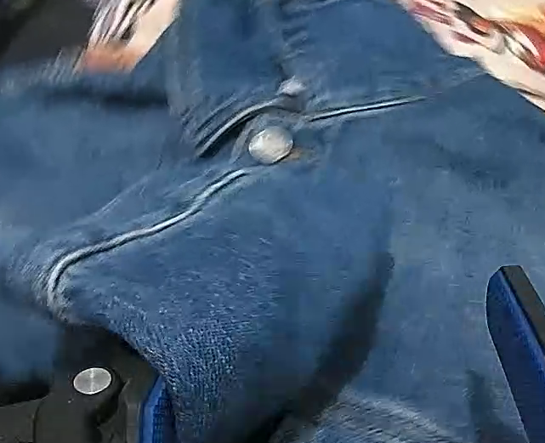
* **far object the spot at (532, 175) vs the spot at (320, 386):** the spot at (532, 175)
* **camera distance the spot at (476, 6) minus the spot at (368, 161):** 20.1 cm
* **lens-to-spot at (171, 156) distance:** 25.6 cm
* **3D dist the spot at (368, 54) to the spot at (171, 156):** 10.9 cm
